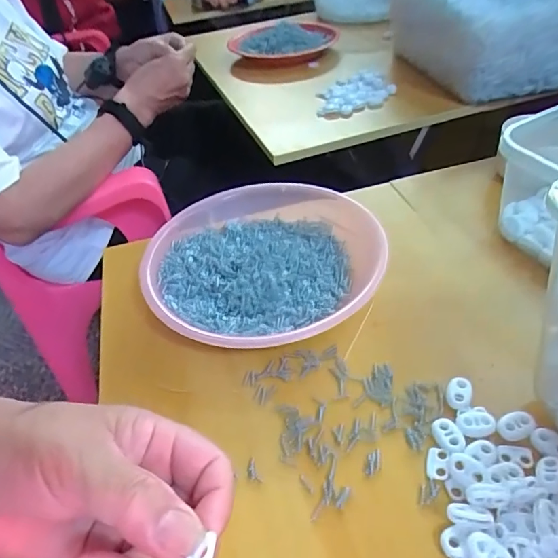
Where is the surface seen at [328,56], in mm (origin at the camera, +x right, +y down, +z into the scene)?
(86, -382, 805)

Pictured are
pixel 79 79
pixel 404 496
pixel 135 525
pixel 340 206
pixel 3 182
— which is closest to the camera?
pixel 135 525

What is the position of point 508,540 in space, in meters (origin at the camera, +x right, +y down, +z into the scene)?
(0.113, 0.128, 0.230)

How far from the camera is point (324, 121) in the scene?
0.635 m

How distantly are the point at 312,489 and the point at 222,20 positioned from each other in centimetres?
134.8

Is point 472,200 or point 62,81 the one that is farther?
point 62,81

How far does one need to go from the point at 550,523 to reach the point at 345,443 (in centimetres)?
10.8

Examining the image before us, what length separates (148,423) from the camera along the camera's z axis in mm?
210

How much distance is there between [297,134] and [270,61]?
0.218 meters

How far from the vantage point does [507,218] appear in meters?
0.398

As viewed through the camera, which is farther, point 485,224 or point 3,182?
point 3,182

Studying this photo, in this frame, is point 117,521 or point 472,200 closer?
point 117,521

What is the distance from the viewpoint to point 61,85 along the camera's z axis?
78.8 cm

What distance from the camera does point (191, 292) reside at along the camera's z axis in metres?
0.362

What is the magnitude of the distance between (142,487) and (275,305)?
183 millimetres

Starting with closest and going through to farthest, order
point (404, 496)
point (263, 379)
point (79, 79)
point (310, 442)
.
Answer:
point (404, 496)
point (310, 442)
point (263, 379)
point (79, 79)

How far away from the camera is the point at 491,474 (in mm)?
256

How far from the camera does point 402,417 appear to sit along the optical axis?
288mm

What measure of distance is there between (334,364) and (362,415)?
0.043 m

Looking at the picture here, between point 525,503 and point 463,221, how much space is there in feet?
0.937

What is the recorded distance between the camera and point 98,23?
159.3 centimetres

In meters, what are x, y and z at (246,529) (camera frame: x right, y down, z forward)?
(-0.017, 0.133, 0.249)

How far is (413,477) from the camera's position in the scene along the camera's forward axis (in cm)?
26.2
